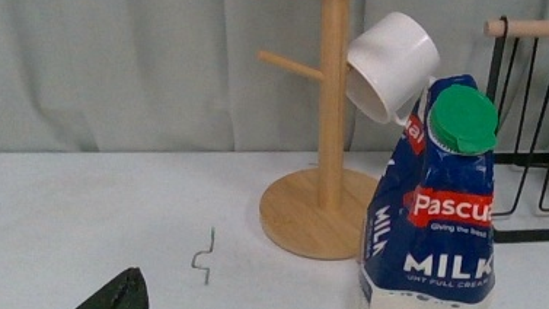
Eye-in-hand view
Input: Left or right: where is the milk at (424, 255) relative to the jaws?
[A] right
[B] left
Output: A
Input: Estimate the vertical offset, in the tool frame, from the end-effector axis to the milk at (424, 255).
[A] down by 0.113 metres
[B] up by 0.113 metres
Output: A
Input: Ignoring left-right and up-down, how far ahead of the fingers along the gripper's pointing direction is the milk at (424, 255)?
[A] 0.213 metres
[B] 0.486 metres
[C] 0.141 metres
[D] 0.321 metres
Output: C
